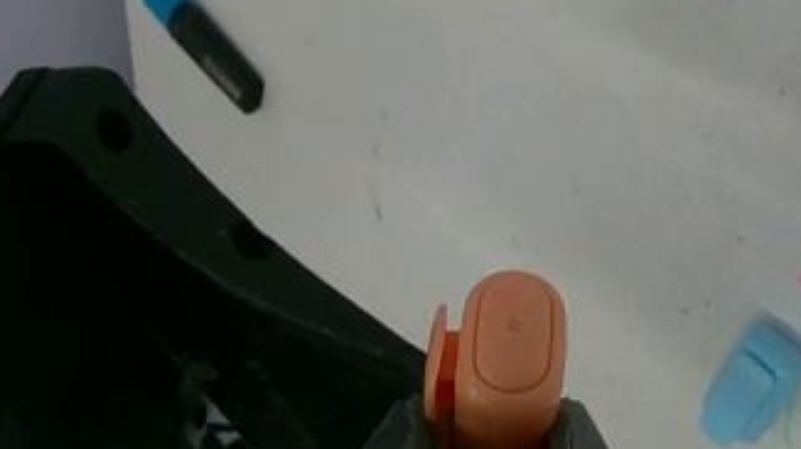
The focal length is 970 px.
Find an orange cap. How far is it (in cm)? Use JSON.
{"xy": [507, 352], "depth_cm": 12.9}
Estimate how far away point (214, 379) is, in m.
0.19
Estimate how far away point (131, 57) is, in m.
0.69
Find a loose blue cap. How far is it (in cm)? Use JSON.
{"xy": [758, 381], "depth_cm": 31.4}
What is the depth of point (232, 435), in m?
0.21
